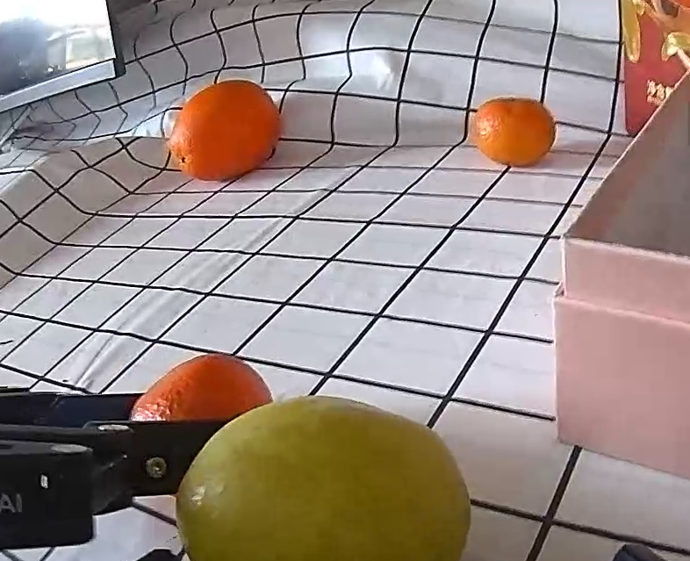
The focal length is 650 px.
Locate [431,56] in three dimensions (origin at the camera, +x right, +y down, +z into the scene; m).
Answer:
(0.056, -0.157, 0.432)

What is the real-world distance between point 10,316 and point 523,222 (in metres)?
0.29

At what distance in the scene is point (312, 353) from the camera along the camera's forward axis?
0.821ft

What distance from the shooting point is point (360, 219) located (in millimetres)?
350

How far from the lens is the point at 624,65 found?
1.215 feet

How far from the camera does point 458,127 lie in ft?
1.41

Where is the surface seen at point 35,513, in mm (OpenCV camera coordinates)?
(-63, 43, 114)

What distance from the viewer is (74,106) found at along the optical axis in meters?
0.65

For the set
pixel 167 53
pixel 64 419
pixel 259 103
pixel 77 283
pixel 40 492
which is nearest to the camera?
pixel 40 492

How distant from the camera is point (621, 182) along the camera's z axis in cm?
18.6

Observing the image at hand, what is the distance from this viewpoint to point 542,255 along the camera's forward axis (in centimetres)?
27.9

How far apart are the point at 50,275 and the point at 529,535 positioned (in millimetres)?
347

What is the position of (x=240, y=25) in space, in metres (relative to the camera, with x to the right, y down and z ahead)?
(-0.089, -0.217, 0.518)

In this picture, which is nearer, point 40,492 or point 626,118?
point 40,492

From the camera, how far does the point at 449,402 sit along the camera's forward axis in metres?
0.21

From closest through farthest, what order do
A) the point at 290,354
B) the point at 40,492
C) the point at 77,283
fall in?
the point at 40,492
the point at 290,354
the point at 77,283

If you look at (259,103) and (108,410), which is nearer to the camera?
(108,410)

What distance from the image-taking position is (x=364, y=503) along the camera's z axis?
10.3 cm

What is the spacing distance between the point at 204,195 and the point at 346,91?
0.402 ft

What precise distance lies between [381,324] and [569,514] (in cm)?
11.7

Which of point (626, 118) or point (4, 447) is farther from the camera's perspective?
point (626, 118)

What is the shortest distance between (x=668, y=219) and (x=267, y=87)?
13.60 inches

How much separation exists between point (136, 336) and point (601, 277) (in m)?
0.22
